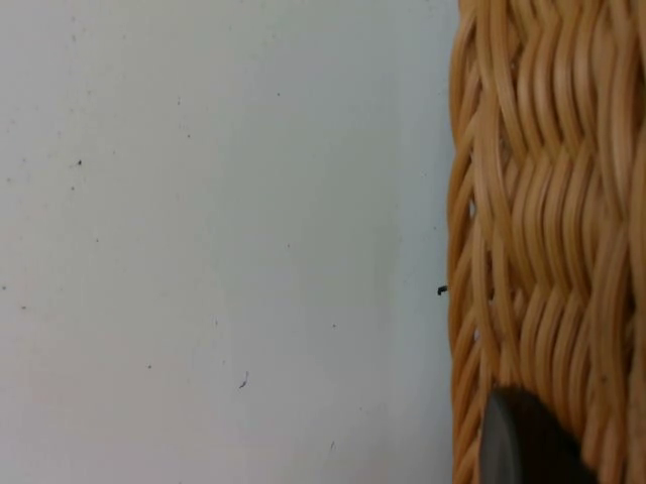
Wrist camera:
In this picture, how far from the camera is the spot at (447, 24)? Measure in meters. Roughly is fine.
0.24 meters
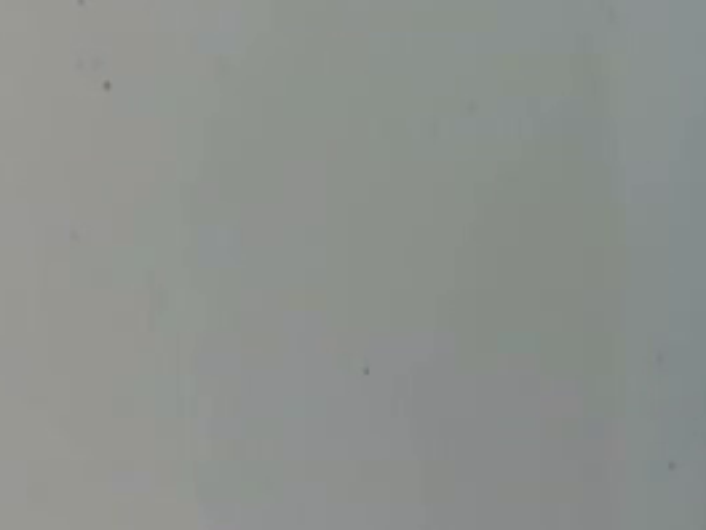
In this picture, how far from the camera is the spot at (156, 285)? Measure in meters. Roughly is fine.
0.22 meters
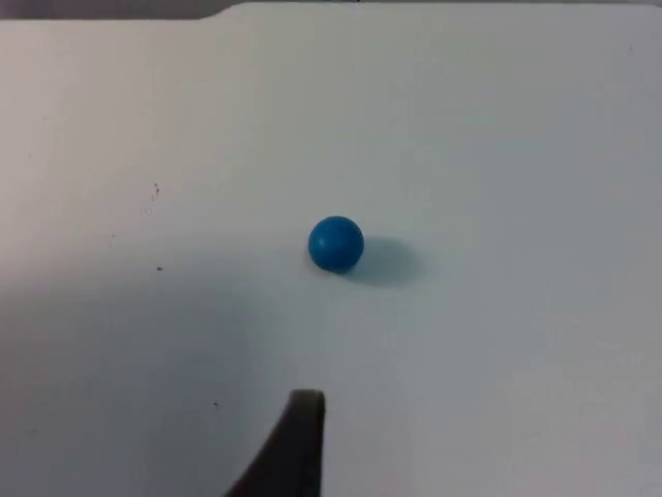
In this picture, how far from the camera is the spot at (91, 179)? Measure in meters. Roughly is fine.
0.53 meters
